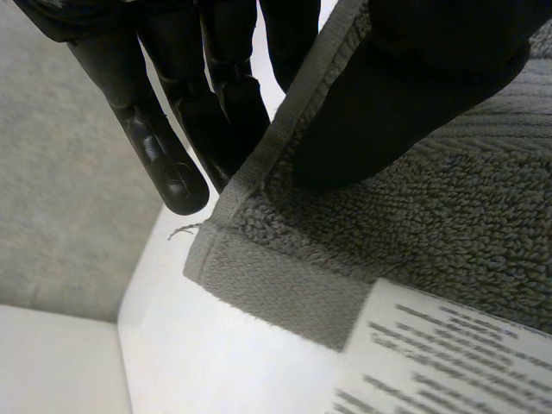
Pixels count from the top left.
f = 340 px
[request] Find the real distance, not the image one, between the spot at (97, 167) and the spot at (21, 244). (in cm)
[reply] It's about 16.9 centimetres.
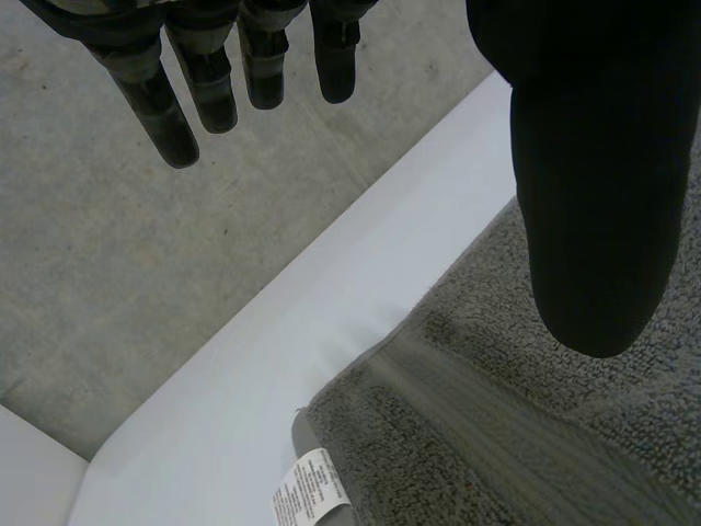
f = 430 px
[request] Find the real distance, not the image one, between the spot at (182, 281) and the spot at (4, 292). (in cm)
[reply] It's about 21.1 centimetres.
